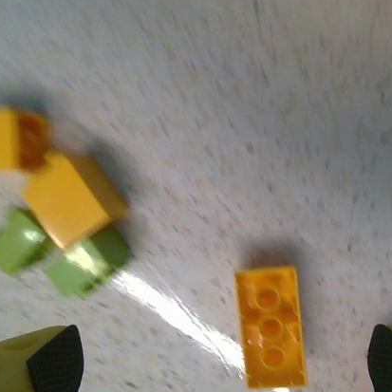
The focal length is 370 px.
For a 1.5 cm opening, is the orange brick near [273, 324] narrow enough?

no

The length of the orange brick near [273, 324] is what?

6.4 cm

